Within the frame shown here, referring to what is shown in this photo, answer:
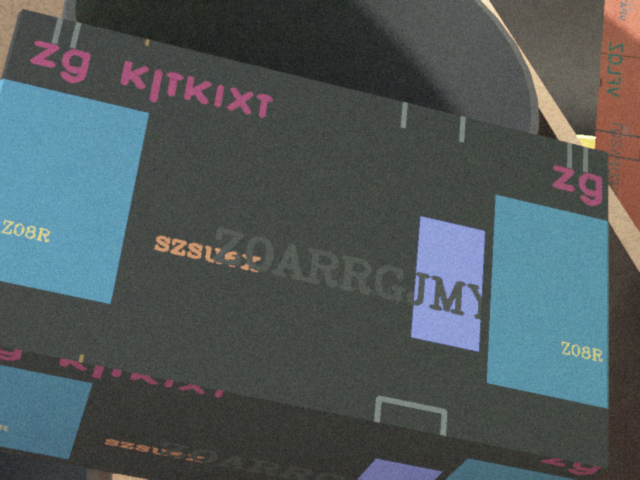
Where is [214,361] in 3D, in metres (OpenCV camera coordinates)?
(-0.023, 0.027, 0.307)

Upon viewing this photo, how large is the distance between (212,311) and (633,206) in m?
0.34

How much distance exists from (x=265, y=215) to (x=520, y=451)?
8.1 cm

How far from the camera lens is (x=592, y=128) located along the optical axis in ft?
3.20

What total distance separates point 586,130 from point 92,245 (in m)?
0.71

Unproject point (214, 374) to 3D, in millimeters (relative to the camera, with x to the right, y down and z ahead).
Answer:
(-23, 30, 305)

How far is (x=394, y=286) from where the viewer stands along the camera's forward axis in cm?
32.8

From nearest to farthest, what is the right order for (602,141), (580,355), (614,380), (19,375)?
(19,375) < (580,355) < (614,380) < (602,141)

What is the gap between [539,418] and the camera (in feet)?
1.05

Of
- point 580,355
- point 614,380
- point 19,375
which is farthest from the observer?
point 614,380

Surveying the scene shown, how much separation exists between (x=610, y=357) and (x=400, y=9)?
18.5cm

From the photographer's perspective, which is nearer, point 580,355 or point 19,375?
point 19,375

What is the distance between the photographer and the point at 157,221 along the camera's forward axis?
1.048ft

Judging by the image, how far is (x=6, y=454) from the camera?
48.0 cm

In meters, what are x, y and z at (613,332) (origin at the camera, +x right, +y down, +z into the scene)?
(0.091, 0.029, 0.429)

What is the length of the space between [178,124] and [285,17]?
248 millimetres

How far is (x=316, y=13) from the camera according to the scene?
0.57 metres

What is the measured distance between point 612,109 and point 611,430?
0.20 m

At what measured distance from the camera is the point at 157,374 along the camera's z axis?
11.89 inches

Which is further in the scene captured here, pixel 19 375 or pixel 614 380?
pixel 614 380

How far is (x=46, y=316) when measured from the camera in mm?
301

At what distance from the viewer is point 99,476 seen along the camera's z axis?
51.9cm
